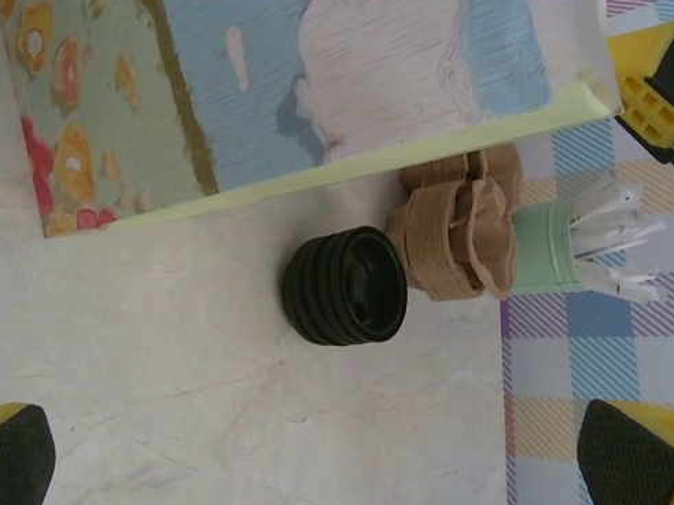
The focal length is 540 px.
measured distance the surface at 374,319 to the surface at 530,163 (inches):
24
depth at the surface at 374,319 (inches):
17
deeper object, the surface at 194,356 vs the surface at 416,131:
surface at 194,356
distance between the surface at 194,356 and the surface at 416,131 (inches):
10
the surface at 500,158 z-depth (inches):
25
